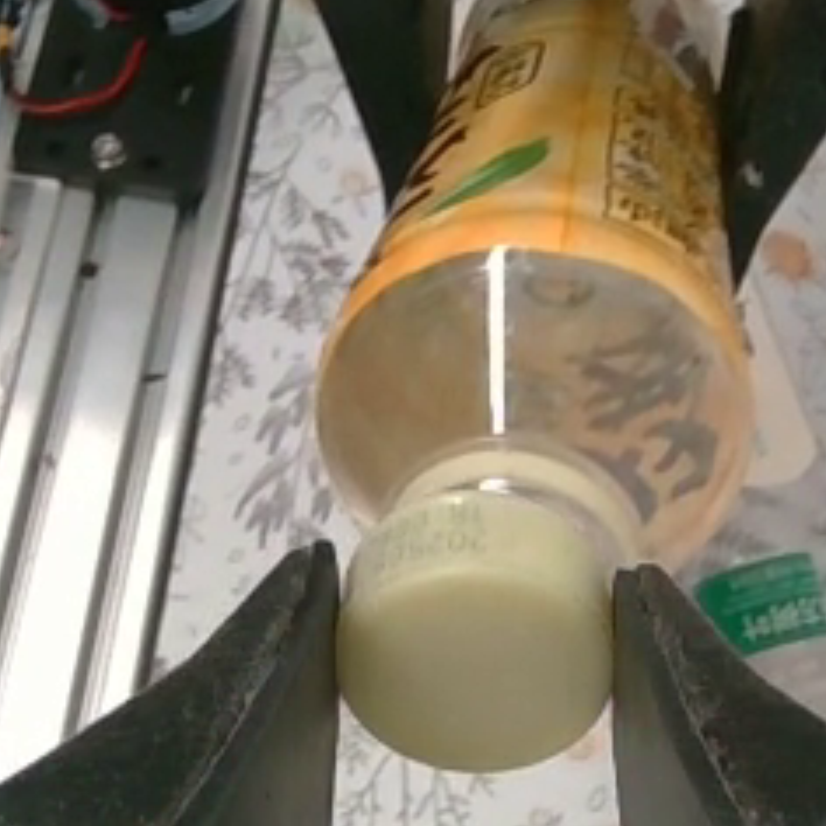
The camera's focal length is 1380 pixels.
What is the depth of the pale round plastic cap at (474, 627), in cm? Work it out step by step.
Real size ~ 3.0 cm
Opposite edges: (474, 491), (474, 771)
Size in the image = 771 - 491 = 280 px
Distance = focal length * real size / size in the image = 1380 * 3.0 / 280 = 14.8 cm
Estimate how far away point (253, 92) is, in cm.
53.6
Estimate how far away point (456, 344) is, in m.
0.18
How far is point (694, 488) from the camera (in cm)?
18.8
